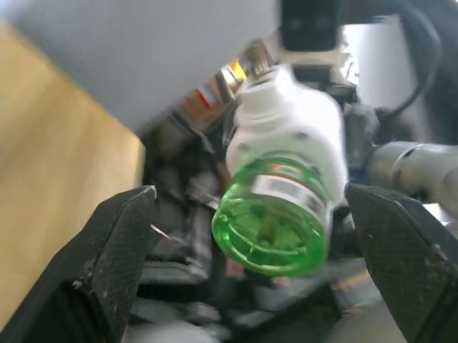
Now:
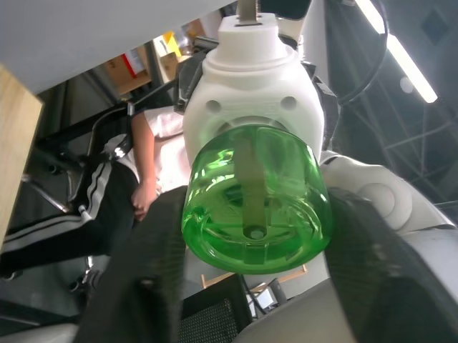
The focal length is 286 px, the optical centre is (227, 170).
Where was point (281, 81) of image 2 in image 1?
moved
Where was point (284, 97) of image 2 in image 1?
moved
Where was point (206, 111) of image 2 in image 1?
moved
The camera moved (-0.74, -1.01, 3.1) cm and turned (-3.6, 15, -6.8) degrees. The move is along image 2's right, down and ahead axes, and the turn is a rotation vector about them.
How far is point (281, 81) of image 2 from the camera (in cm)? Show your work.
In image 1: it moved, so can't triangulate
Depth by eye ≈ 9.4 cm
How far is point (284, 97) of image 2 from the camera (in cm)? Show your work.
In image 1: it moved, so can't triangulate
Depth by eye ≈ 9.6 cm
